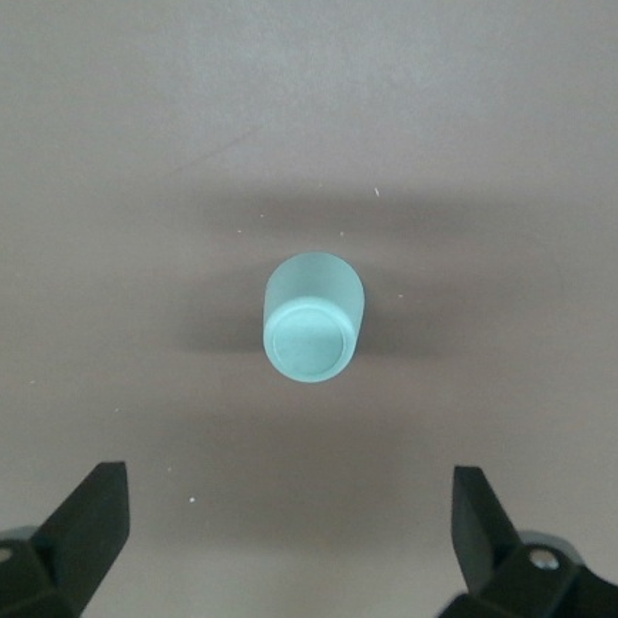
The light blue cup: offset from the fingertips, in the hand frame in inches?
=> right by 0.1 inches; up by 1.2 inches; forward by 7.3 inches
